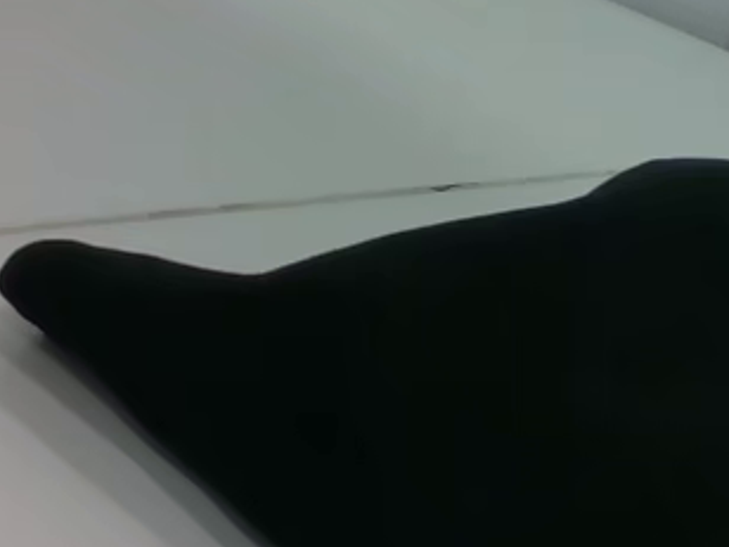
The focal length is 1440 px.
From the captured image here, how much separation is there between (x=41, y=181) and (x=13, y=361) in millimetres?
126

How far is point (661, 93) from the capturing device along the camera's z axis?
0.823 metres

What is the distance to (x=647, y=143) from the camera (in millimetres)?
717

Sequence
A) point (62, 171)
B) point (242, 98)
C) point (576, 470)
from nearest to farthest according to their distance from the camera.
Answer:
point (576, 470), point (62, 171), point (242, 98)

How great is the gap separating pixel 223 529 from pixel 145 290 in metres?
0.077

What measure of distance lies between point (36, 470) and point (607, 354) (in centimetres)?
17.8

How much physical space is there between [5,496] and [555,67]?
55.9 cm

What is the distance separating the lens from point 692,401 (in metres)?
0.418

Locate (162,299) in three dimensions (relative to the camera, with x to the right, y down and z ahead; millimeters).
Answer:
(-51, 7, 374)

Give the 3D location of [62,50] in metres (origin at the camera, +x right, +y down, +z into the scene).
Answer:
(-0.126, -0.094, 0.615)

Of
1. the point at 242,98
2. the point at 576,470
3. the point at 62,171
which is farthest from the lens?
the point at 242,98

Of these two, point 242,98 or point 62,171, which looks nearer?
point 62,171

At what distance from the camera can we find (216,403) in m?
0.361

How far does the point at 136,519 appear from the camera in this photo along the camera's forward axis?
31.8 centimetres

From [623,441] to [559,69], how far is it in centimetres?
46.0

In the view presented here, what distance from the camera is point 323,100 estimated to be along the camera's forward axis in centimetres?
64.4

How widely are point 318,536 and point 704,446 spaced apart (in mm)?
128

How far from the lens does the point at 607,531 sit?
0.352 m

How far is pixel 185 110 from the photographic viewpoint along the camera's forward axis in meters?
0.583

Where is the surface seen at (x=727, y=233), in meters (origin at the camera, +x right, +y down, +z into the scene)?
(0.130, -0.014, 0.508)

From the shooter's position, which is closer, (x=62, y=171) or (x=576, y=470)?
(x=576, y=470)

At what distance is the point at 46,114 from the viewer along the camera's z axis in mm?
538
